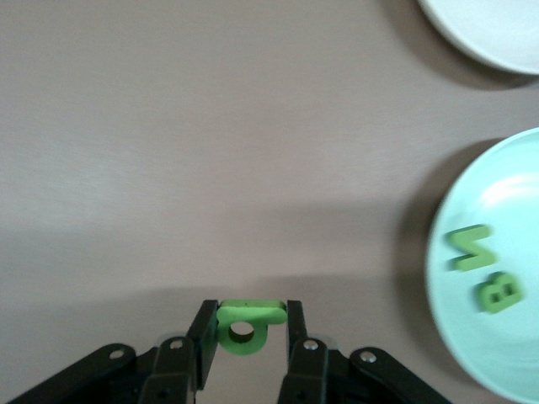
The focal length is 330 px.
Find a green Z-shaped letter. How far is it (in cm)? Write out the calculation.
Position in the image: (463, 239)
Opposite edges: (467, 227), (476, 268)
Size in pixels = sqrt((476 - 467)^2 + (268 - 227)^2) = 42 px
Real size ≈ 3.1 cm
Distance from the camera = focal length * real size / size in pixels = 330 * 3.1 / 42 = 24.4 cm
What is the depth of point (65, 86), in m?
0.220
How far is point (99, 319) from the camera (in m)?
0.224
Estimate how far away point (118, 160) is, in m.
0.224
